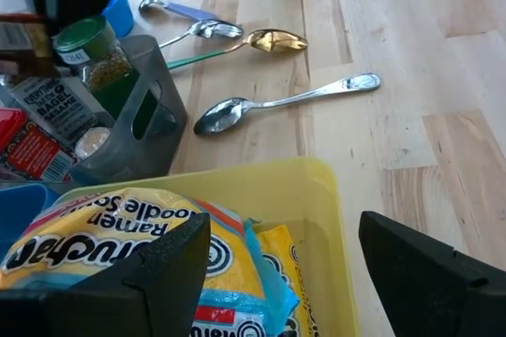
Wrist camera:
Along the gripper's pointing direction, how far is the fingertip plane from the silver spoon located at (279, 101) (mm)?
198 millimetres.
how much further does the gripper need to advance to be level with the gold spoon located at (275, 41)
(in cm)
26.2 centimetres.
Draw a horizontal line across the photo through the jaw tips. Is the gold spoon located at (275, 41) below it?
No.
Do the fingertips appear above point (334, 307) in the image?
Yes.
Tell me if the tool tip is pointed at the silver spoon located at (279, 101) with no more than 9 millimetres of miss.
No.
